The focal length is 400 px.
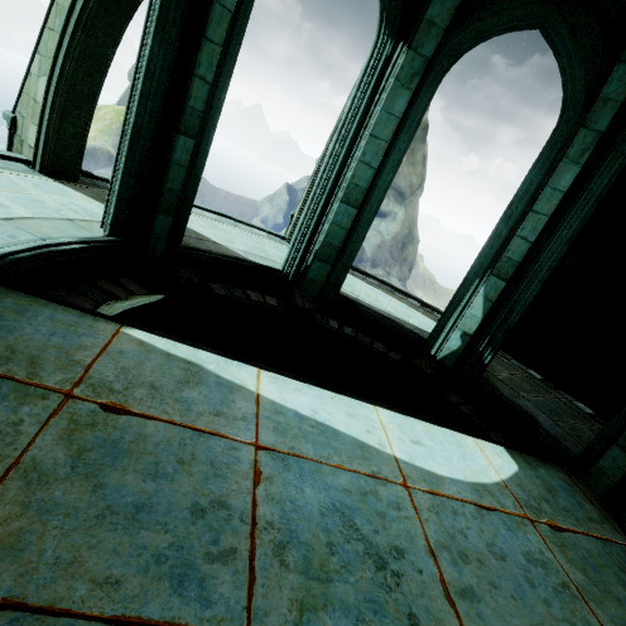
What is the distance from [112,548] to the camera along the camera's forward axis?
2.30 meters

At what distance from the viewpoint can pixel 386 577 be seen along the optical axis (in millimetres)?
2903

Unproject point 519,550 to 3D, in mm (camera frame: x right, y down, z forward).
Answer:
(2028, 2346, 3816)

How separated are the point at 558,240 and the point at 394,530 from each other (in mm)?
6042

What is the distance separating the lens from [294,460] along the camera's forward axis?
3664 millimetres

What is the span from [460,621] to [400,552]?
0.60 m

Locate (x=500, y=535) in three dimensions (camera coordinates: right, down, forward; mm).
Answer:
(1880, 2243, 3905)

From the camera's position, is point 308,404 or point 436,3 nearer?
point 308,404

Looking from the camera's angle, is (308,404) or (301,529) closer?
(301,529)

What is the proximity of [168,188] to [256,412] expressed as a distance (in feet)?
13.2

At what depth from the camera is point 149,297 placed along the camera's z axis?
6.28 meters

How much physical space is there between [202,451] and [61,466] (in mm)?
1016

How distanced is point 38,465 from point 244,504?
4.65 feet

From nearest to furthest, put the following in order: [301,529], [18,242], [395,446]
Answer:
[301,529] → [395,446] → [18,242]

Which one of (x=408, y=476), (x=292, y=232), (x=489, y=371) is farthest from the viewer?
(x=292, y=232)

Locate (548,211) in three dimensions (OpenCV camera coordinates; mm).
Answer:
(4018, -1705, 7048)

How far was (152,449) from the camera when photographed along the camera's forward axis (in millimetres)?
3087

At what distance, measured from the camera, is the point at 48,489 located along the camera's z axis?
8.09ft

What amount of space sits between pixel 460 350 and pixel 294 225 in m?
6.01

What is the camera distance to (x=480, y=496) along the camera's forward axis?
173 inches

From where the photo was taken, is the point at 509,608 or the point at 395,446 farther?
the point at 395,446

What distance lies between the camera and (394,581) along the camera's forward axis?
2.90 meters

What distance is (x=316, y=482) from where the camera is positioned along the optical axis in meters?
3.51
